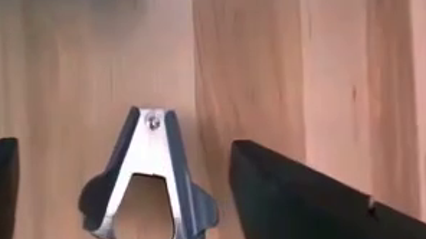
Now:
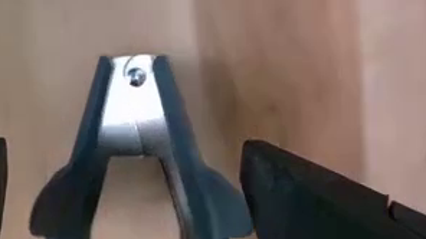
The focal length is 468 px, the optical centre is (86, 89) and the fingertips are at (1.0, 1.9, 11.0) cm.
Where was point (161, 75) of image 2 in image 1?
[170, 122]
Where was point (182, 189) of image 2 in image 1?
[176, 197]
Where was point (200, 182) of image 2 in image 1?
[189, 193]
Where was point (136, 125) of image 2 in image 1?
[149, 154]
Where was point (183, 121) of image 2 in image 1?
[181, 154]
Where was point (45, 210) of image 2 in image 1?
[87, 197]
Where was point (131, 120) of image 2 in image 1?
[147, 150]
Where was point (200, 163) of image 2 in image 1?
[190, 181]
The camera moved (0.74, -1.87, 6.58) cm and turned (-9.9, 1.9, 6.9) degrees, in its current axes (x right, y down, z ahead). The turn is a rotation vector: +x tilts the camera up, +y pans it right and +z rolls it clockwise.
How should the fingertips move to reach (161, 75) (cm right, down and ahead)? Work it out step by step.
Match in image 1: (170, 122)
Lens distortion: small
With the camera's turn undone = (170, 122) rotated by (9.9, -1.9, -6.9) degrees = (153, 32)
Parallax in y = 32 - 75 = -43 px
Pixels from centre = 32 - 89 = -57 px
Depth = (focal length × move down - pixels from centre × move ahead) / parallax = (468 × (-1.87) - (-57) × 6.58) / (-43) = (-875.16 - (-375.06)) / (-43) = -500.1 / (-43) = 11.6 cm
Right of the camera = (x - centre x) × depth / focal length = (161 - 86) × 11.6 / 468 = 1.9 cm
Down from the camera = (y - centre y) × depth / focal length = (75 - 89) × 11.6 / 468 = -0.3 cm
From the fingertips = (right, down, depth) - fingertips = (1.9, -0.3, 11.6) - (1.0, 1.9, 11.0) = (0.9, -2.2, 0.6) cm
Between the fingers? no
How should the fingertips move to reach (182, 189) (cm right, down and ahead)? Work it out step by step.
Match in image 1: (176, 197)
Lens distortion: small
With the camera's turn undone = (176, 197) rotated by (9.9, -1.9, -6.9) degrees = (165, 104)
Parallax in y = 104 - 189 = -85 px
Pixels from centre = 104 - 89 = 15 px
Depth = (focal length × move down - pixels from centre × move ahead) / parallax = (468 × (-1.87) - 15 × 6.58) / (-85) = (-875.16 - 98.7) / (-85) = -973.86 / (-85) = 11.5 cm
Right of the camera = (x - centre x) × depth / focal length = (182 - 86) × 11.5 / 468 = 2.4 cm
Down from the camera = (y - centre y) × depth / focal length = (189 - 89) × 11.5 / 468 = 2.5 cm
From the fingertips = (right, down, depth) - fingertips = (2.4, 2.5, 11.5) - (1.0, 1.9, 11.0) = (1.4, 0.6, 0.5) cm
Between the fingers? yes
